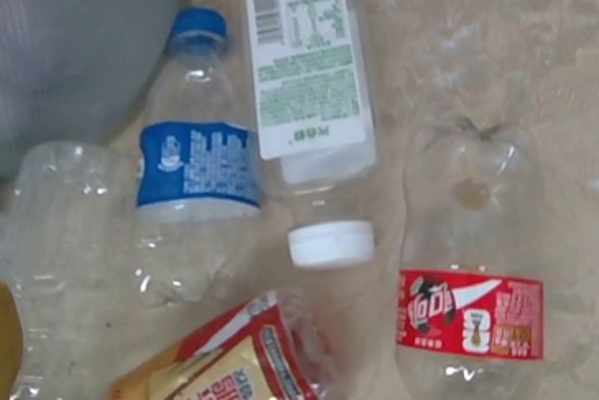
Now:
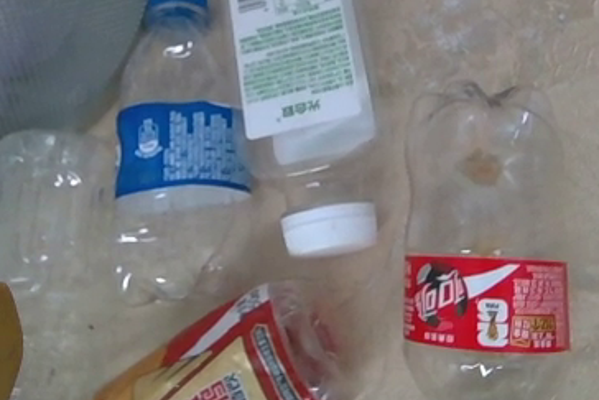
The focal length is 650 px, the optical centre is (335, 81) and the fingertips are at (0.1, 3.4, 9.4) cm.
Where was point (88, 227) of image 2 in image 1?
[110, 233]
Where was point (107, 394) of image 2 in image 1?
[123, 385]
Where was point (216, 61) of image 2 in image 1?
[234, 87]
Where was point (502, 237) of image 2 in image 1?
[487, 257]
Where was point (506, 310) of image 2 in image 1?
[488, 320]
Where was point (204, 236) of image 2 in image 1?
[218, 245]
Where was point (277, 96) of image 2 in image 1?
[290, 121]
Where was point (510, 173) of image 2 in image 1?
[497, 200]
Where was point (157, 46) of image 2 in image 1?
[180, 70]
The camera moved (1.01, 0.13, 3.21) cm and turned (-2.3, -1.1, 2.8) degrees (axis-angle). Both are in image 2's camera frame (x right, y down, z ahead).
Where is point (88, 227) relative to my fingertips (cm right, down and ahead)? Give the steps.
In image 1: (110, 233)
Lens distortion: small
Without the rotation = (110, 233) rotated by (2.3, 1.1, -2.8) degrees = (133, 215)
Shift in x = 133 - 88 = 45 px
Pixels from centre = 133 - 335 = -202 px
Depth = (focal length * move right - pixels from centre * move ahead) / shift = (650 * 1.01 - (-202) * 3.21) / 45 = (656.5 - (-648.42)) / 45 = 1304.92 / 45 = 29.0 cm
Right of the camera = (x - centre x) * depth / focal length = (88 - 335) * 29.0 / 650 = -11.0 cm
Down from the camera = (y - centre y) * depth / focal length = (227 - 81) * 29.0 / 650 = 6.5 cm
From the fingertips = (right, down, depth) - fingertips = (-11.0, 6.5, 29.0) - (0.1, 3.4, 9.4) = (-11.1, 3.1, 19.6) cm
Between the fingers? no
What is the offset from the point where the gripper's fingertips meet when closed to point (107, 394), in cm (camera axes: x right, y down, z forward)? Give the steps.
In image 1: (123, 385)
Lens distortion: small
Without the rotation = (123, 385) rotated by (2.3, 1.1, -2.8) degrees = (154, 362)
Shift in x = 154 - 107 = 47 px
Pixels from centre = 154 - 335 = -181 px
Depth = (focal length * move right - pixels from centre * move ahead) / shift = (650 * 1.01 - (-181) * 3.21) / 47 = (656.5 - (-581.01)) / 47 = 1237.51 / 47 = 26.3 cm
Right of the camera = (x - centre x) * depth / focal length = (107 - 335) * 26.3 / 650 = -9.2 cm
Down from the camera = (y - centre y) * depth / focal length = (394 - 81) * 26.3 / 650 = 12.7 cm
From the fingertips = (right, down, depth) - fingertips = (-9.2, 12.7, 26.3) - (0.1, 3.4, 9.4) = (-9.3, 9.3, 16.9) cm
Between the fingers? no
